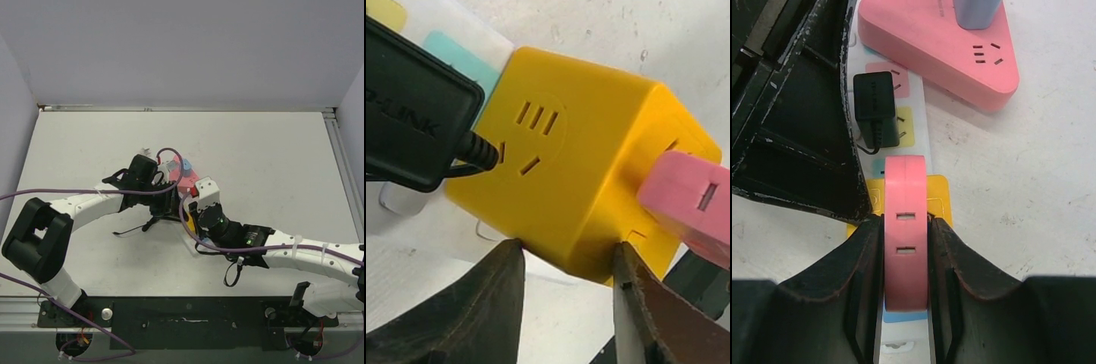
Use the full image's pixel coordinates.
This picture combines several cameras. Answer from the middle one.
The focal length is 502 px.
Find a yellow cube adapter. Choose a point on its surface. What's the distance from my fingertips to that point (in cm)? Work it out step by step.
Where the fingertips would meet: at (565, 249), depth ≈ 14.9 cm
Yellow cube adapter: at (581, 175), depth ≈ 13.8 cm
Ahead = object depth − fingertip depth = 13.8 − 14.9 = -1.1 cm
Right of the fingertips ≈ 0.5 cm
Down from the fingertips ≈ -2.2 cm
Straight-line distance = √(ahead² + right² + down²) = √((-1.1)² + 0.5² + (-2.2)²) = 2.5 cm
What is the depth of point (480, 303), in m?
0.094
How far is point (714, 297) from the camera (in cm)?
46.1
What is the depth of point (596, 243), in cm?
13.8
